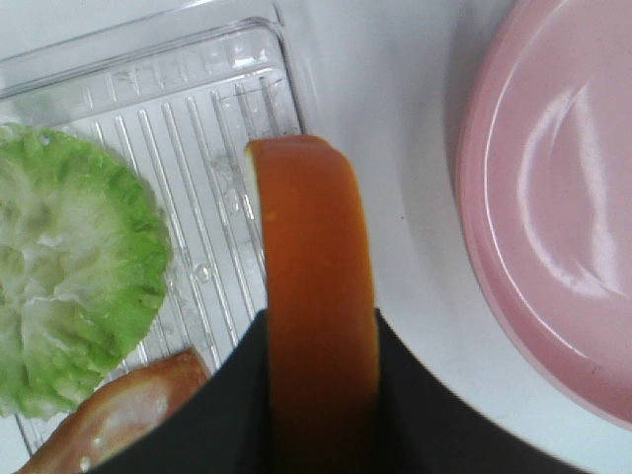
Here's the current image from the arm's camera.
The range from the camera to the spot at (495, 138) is 0.20 m.
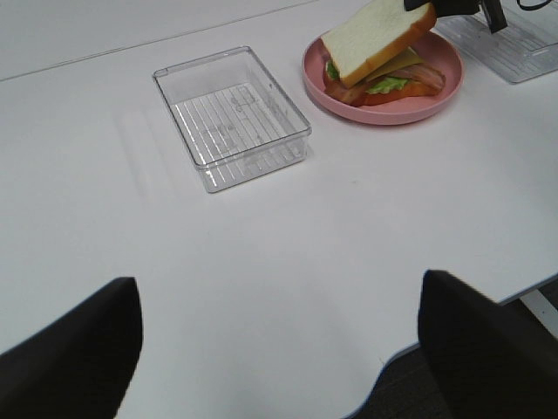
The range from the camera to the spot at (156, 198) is 0.47 m.
